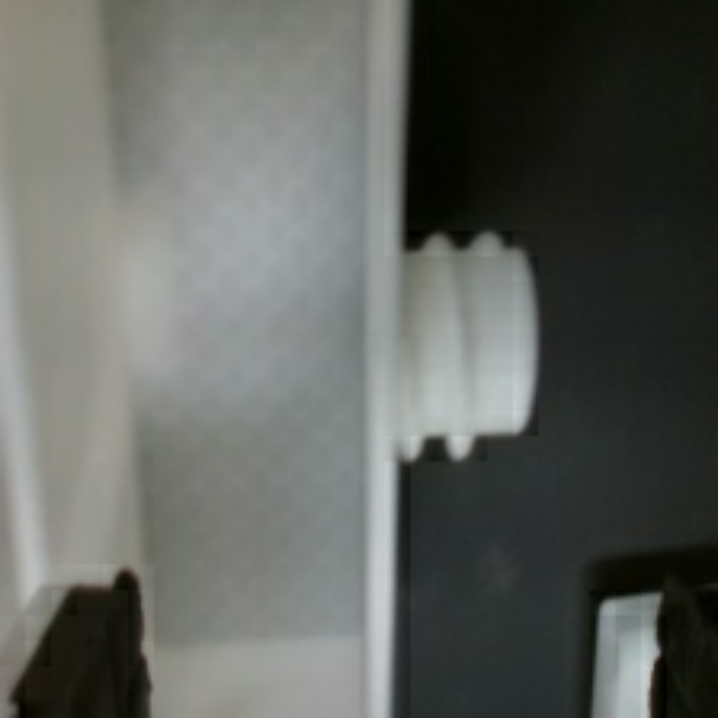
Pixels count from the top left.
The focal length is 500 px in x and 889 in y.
depth reading for the spot at 152,190 (mm): 120
the small ridged white knob z distance from camera (mm): 94
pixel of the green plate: not in this picture
